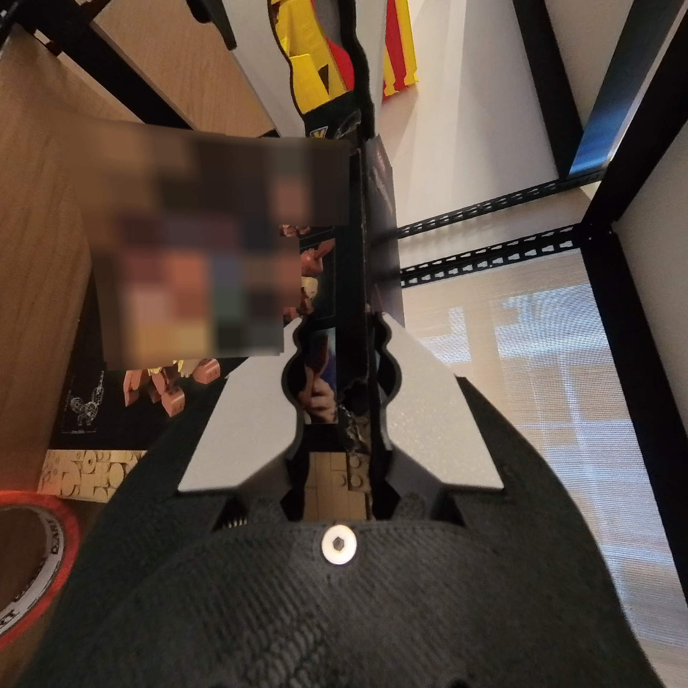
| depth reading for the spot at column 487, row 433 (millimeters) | 75 |
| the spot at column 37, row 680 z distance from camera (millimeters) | 40 |
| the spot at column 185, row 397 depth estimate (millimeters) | 180 |
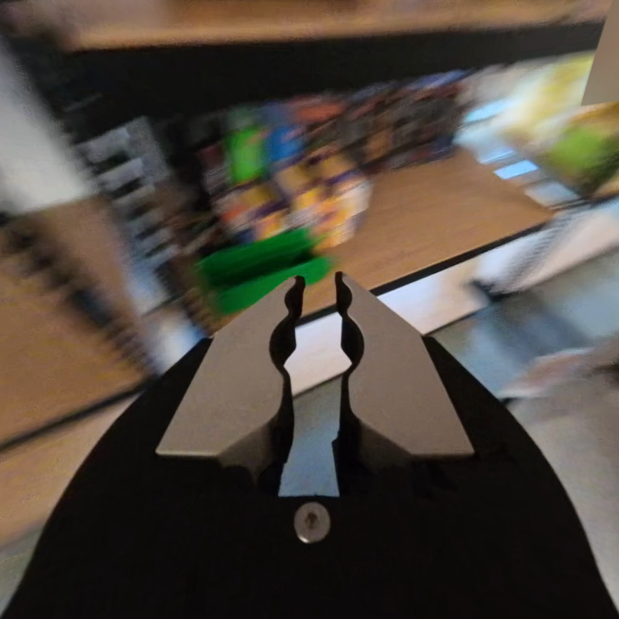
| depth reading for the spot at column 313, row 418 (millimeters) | 1237 |
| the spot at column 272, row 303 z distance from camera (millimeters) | 112 |
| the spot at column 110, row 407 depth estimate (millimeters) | 644 |
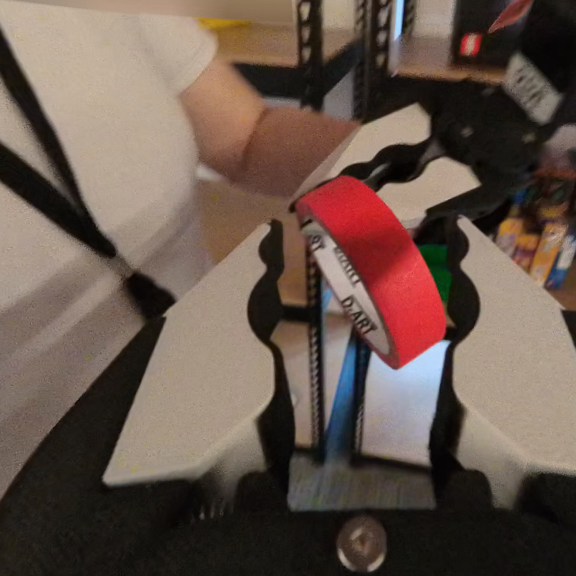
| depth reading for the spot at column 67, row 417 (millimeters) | 81 |
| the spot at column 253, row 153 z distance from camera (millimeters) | 409 |
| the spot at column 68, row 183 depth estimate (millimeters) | 249 |
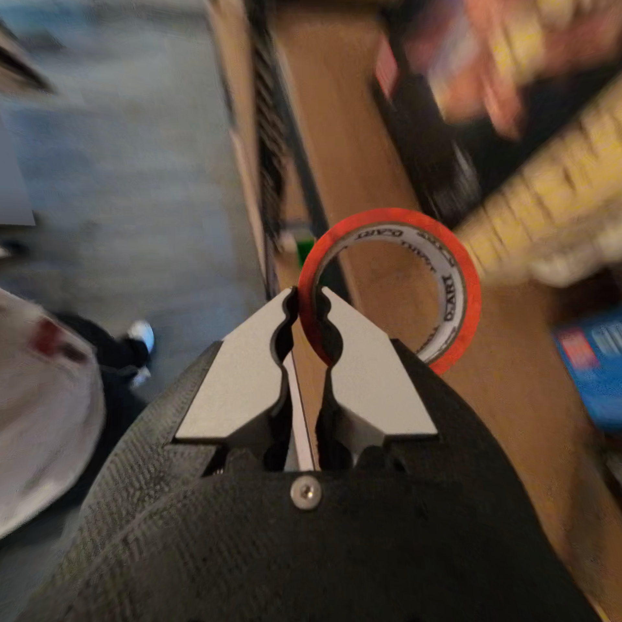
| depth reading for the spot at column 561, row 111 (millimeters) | 137 |
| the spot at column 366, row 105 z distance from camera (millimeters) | 305 |
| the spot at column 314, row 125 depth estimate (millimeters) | 283 |
